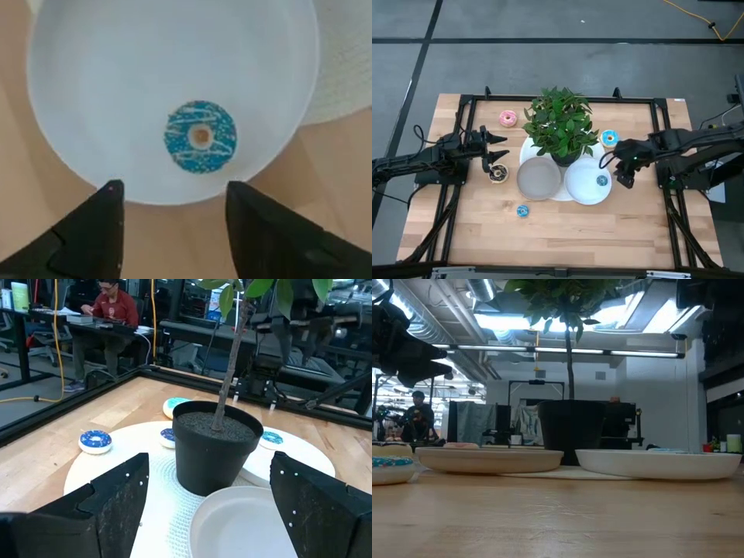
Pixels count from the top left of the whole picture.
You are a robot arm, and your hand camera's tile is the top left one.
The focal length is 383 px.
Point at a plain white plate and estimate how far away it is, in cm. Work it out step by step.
Pixel: (119, 58)
Opposite edges: (27, 66), (318, 66)
Span in the image = 318 − 27 = 291 px
Physical span ≈ 19.9 cm
Depth = focal length × physical span ÷ span in the image = 383 × 19.9 ÷ 291 = 26.2 cm
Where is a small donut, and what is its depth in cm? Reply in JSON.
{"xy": [202, 137], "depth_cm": 24.4}
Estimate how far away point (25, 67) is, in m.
0.307
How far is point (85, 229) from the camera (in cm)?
7.5
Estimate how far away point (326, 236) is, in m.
0.070
